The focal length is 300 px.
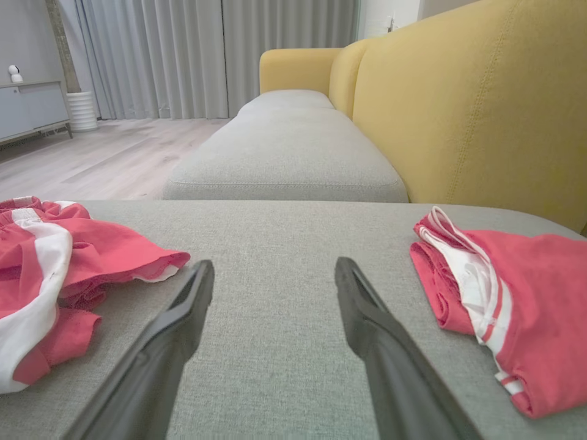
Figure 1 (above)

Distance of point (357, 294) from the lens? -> Around 89 millimeters.
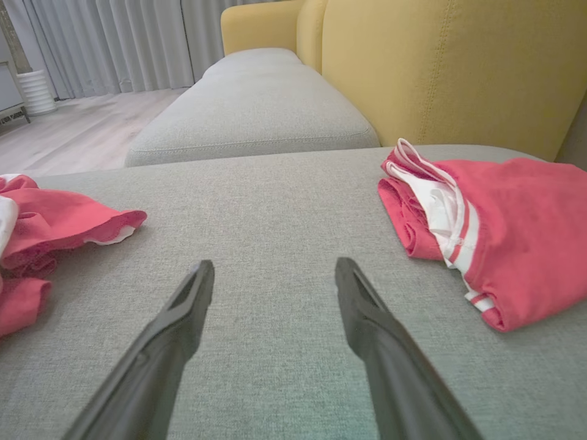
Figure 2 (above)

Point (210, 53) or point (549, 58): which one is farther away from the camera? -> My answer is point (210, 53).
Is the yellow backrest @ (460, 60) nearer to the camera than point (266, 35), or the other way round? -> Should be the yellow backrest @ (460, 60).
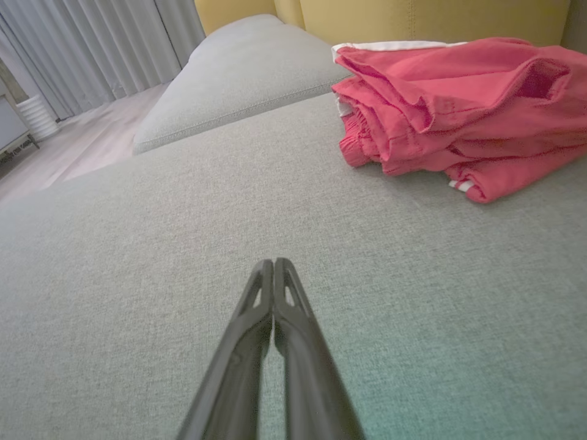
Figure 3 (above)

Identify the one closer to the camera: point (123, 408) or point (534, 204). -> Should be point (123, 408).
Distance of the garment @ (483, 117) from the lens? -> It's roughly 185 millimeters from the lens.
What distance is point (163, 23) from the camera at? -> Point (163, 23) sits about 3184 millimeters away.
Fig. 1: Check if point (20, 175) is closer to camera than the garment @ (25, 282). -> No.
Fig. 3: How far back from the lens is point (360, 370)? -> It's about 139 millimeters away.
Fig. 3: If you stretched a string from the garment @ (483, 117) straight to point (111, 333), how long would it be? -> Best guess: 260 millimeters.
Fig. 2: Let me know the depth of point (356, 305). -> 84 millimeters.
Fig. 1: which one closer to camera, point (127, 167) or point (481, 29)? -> Point (481, 29) is the nearer one.
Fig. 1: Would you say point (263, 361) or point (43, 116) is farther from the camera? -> My answer is point (43, 116).
